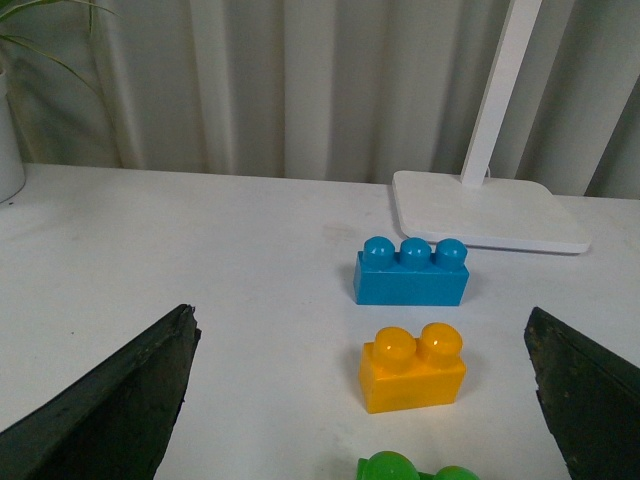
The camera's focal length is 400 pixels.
Q1. how far are the fingertips from the yellow block at (407, 372) (millimetres)? No need to be exact. Number only.
A1. 174

Q2. how far are the fingertips from the blue brick at (412, 275) (millimetres)? No need to be exact. Number only.
A2. 257

